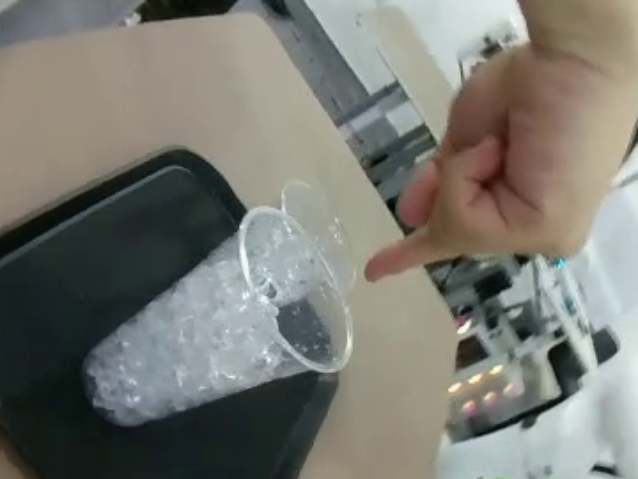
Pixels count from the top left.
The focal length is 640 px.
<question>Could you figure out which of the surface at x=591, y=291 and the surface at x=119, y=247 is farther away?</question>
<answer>The surface at x=591, y=291</answer>
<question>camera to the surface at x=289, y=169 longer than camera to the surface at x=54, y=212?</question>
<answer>Yep</answer>
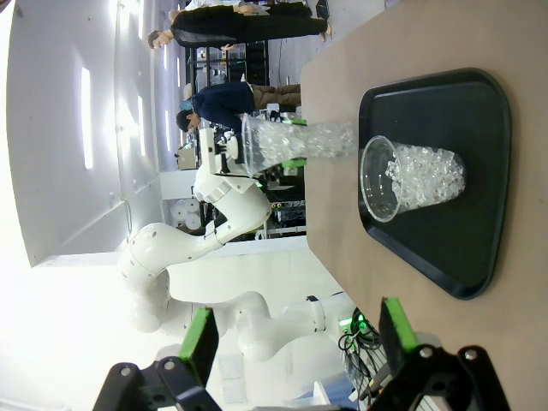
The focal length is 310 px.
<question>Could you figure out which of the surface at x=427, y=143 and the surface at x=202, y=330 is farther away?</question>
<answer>The surface at x=427, y=143</answer>
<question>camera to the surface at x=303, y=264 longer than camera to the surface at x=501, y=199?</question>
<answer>Yep</answer>
